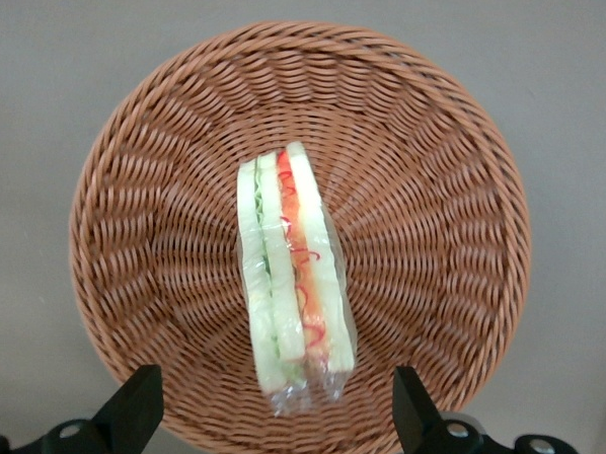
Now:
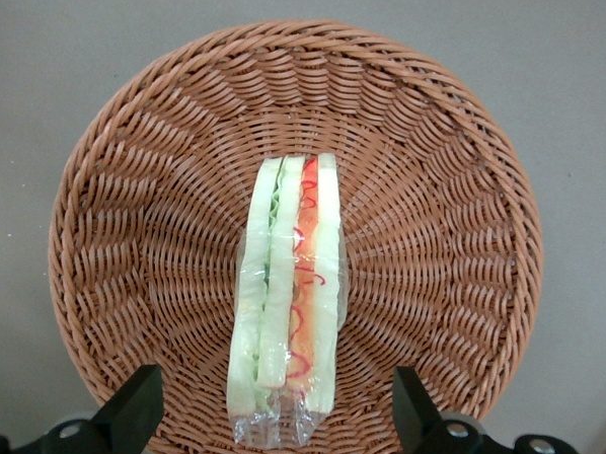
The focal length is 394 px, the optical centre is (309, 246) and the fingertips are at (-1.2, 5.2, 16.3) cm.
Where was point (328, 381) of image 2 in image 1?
[344, 341]
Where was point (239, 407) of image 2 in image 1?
[271, 384]
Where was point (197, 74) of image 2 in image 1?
[186, 83]
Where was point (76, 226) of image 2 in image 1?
[91, 237]
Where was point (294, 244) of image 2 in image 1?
[284, 231]
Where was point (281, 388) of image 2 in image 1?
[302, 358]
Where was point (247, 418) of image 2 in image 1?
[281, 392]
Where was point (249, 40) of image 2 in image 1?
[225, 48]
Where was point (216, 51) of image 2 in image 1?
[198, 60]
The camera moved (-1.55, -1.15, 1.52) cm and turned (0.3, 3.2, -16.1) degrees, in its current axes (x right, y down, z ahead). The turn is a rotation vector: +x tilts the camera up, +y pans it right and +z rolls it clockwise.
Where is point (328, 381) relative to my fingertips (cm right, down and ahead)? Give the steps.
Match in image 1: (344, 341)
Lens distortion: small
Without the rotation = (344, 341) rotated by (-0.3, -3.2, 16.1) degrees = (294, 346)
Disparity in y = 346 - 381 = -35 px
Pixels from centre = 346 - 246 = 100 px
Depth = (focal length * move down - pixels from centre * move ahead) / disparity = (394 * (-1.15) - 100 * 1.52) / (-35) = (-453.1 - 152) / (-35) = -605.1 / (-35) = 17.3 cm
Right of the camera = (x - centre x) * depth / focal length = (328 - 309) * 17.3 / 394 = 0.8 cm
Down from the camera = (y - centre y) * depth / focal length = (381 - 246) * 17.3 / 394 = 5.9 cm
From the fingertips = (right, down, depth) - fingertips = (0.8, 5.9, 17.3) - (-1.2, 5.2, 16.3) = (2.0, 0.7, 1.0) cm
Between the fingers? maybe
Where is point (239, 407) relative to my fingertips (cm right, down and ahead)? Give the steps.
Match in image 1: (271, 384)
Lens distortion: small
Without the rotation = (271, 384) rotated by (-0.3, -3.2, 16.1) degrees = (211, 368)
Disparity in y = 368 - 407 = -39 px
Pixels from centre = 368 - 246 = 122 px
Depth = (focal length * move down - pixels from centre * move ahead) / disparity = (394 * (-1.15) - 122 * 1.52) / (-39) = (-453.1 - 185.44) / (-39) = -638.54 / (-39) = 16.4 cm
Right of the camera = (x - centre x) * depth / focal length = (239 - 309) * 16.4 / 394 = -2.9 cm
Down from the camera = (y - centre y) * depth / focal length = (407 - 246) * 16.4 / 394 = 6.7 cm
From the fingertips = (right, down, depth) - fingertips = (-2.9, 6.7, 16.4) - (-1.2, 5.2, 16.3) = (-1.7, 1.5, 0.1) cm
Between the fingers? maybe
